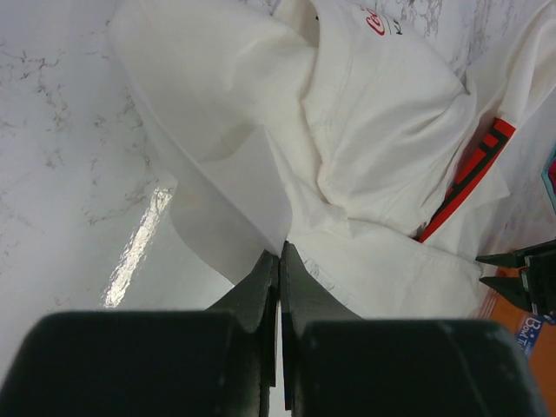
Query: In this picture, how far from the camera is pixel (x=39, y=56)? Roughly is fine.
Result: 17 cm.
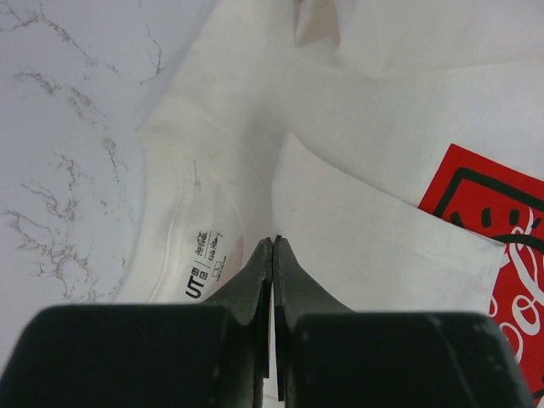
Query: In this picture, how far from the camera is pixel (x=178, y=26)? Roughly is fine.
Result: 18 cm.
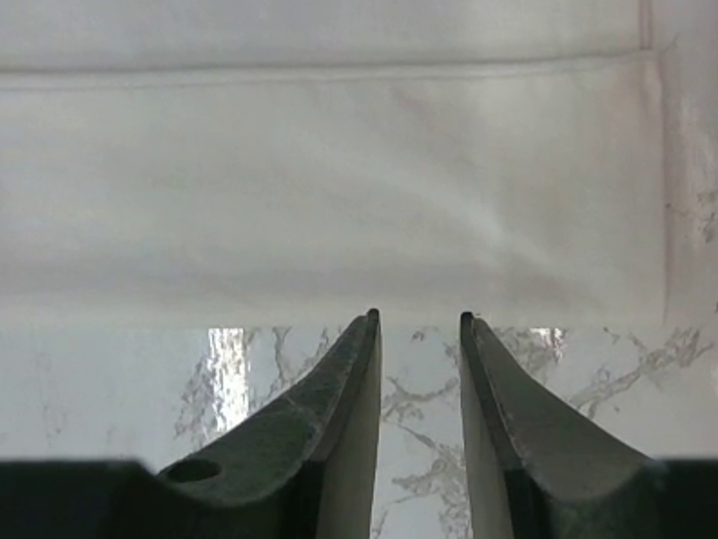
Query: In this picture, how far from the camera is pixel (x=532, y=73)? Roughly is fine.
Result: 23 cm.
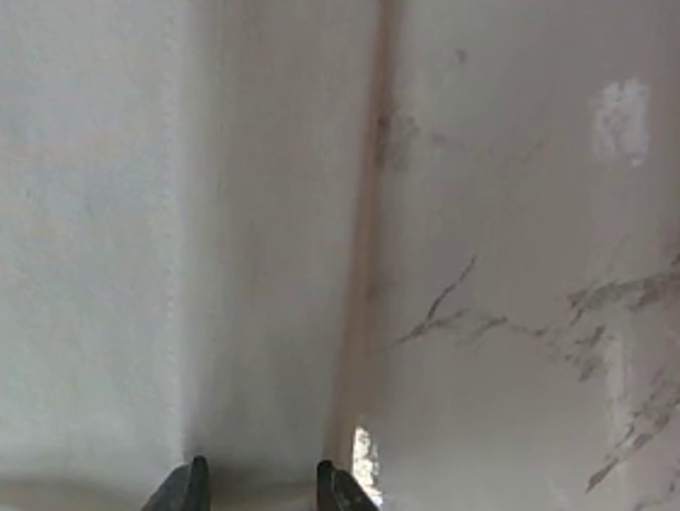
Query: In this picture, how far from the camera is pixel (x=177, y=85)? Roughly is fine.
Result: 12 cm.
